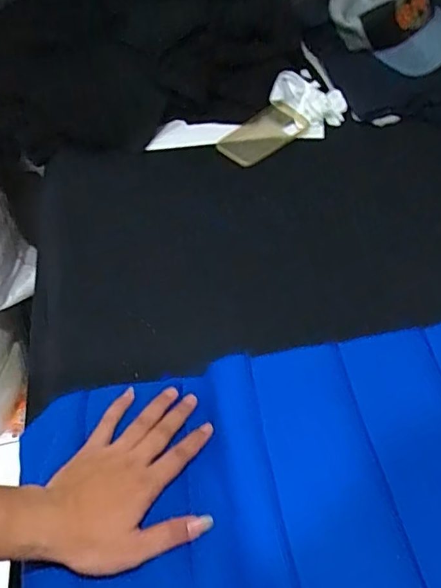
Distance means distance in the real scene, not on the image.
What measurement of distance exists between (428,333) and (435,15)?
599 millimetres

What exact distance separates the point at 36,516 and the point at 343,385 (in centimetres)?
31.6

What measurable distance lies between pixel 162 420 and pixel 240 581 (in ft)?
0.523

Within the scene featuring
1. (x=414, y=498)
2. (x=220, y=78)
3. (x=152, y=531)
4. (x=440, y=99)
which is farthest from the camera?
(x=440, y=99)

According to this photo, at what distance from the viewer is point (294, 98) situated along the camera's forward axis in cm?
88.0

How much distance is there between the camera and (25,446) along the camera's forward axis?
0.559 m

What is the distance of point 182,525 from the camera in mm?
477

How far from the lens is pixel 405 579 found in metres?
0.493

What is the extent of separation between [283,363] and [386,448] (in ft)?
0.456

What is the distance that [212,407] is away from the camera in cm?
54.9

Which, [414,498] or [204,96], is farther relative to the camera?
[204,96]

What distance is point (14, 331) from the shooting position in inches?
49.47

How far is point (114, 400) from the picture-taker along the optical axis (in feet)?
1.789

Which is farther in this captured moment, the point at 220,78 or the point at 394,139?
the point at 394,139

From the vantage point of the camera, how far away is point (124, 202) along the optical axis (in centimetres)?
86.0

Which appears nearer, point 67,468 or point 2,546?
point 2,546

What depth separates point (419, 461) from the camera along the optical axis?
0.545 meters

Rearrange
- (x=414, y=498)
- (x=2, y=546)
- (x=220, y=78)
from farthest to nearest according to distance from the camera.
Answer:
(x=220, y=78), (x=414, y=498), (x=2, y=546)

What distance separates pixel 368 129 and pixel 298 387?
21.45 inches

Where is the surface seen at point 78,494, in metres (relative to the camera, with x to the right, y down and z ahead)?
(-0.121, 0.171, 0.459)

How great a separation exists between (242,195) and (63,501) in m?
0.552

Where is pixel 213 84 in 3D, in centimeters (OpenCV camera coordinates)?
(-1.1, -33.7, 81.0)

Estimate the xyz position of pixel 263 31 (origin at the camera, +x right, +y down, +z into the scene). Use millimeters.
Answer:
(69, -418, 793)
